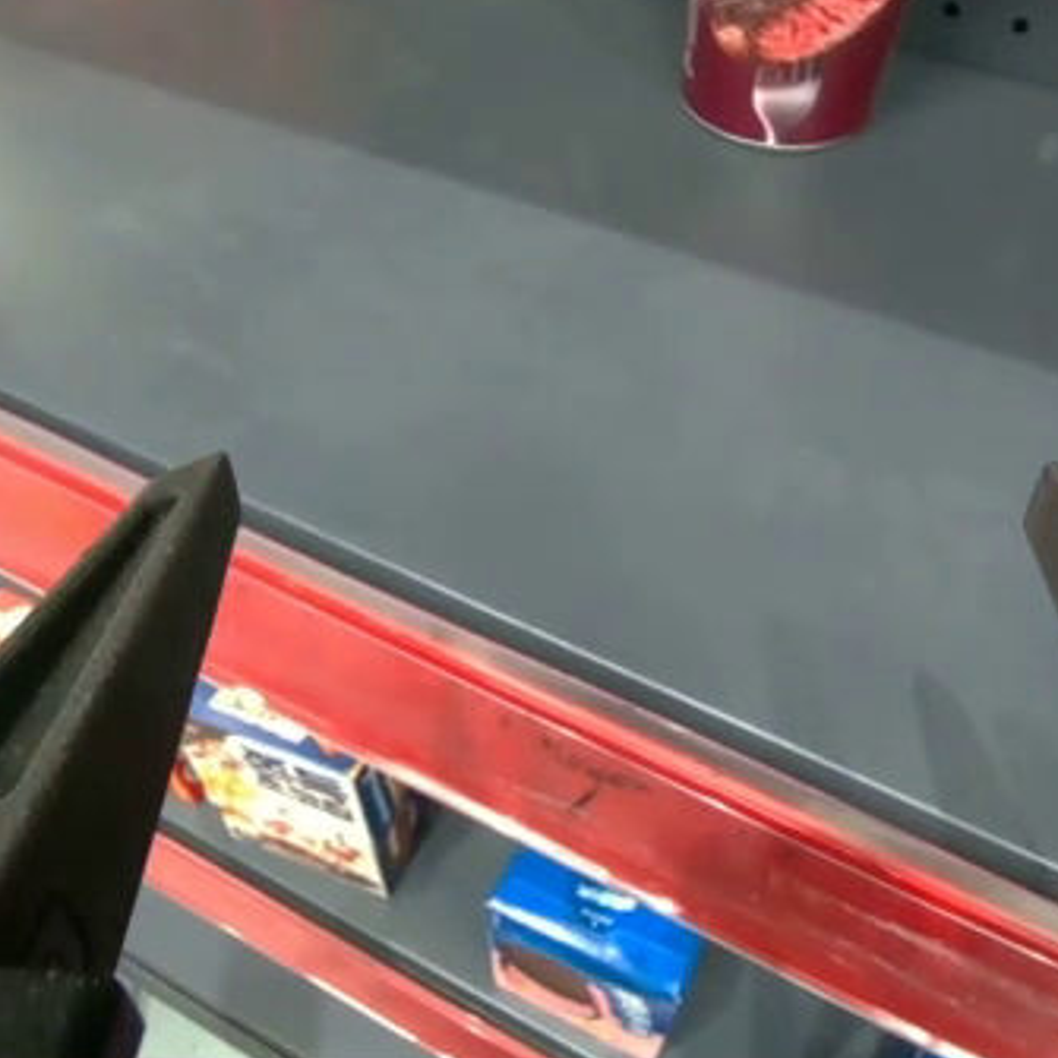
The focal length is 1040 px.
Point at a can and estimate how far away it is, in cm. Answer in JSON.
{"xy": [794, 33], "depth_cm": 33.6}
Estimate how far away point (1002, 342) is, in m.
0.313
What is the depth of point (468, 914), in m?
0.564
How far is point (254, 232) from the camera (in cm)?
31.7
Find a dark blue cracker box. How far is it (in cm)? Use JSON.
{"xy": [595, 955], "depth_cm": 44.4}
